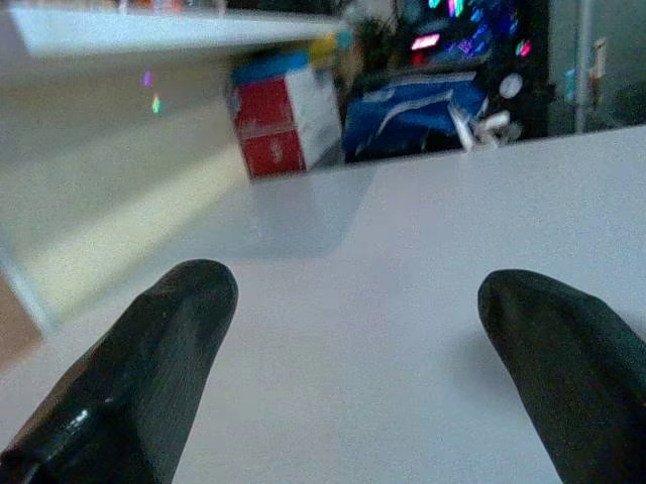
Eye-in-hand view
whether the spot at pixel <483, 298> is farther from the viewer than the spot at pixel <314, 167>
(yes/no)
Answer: no
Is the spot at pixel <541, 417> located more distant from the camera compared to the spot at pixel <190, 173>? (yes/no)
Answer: no
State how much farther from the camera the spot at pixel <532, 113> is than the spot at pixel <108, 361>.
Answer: ~37.1 inches
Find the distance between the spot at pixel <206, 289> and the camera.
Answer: ~3.4 inches
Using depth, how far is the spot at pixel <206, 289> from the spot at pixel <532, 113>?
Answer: ~43.7 inches
